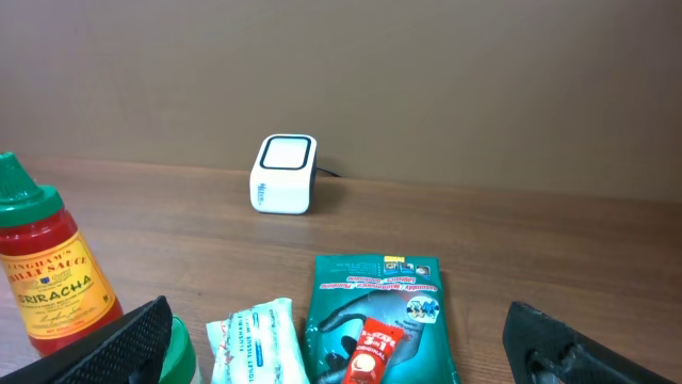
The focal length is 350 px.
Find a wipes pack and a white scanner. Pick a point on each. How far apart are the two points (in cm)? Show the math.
Wipes pack: pixel (257, 341), depth: about 27.0 cm
White scanner: pixel (283, 174), depth: about 50.5 cm
Gap across the image: about 14.3 cm
Depth gap = 50.5 - 27.0 = 23.5 cm
Total distance = sqrt(gap across the image^2 + depth gap^2) = sqrt(14.3^2 + 23.5^2) = 27.5 cm
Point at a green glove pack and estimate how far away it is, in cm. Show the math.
Location: (378, 309)
Edges: (308, 319), (445, 319)
Apparent size = 445 - 308 = 137 px
Real size: about 12.4 cm
Distance from the camera = focal length * real size / apparent size = 350 * 12.4 / 137 = 31.7 cm
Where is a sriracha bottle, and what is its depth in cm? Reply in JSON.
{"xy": [48, 271], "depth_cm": 23.7}
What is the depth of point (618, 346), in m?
0.308
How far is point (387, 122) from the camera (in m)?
0.589
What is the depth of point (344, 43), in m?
0.546
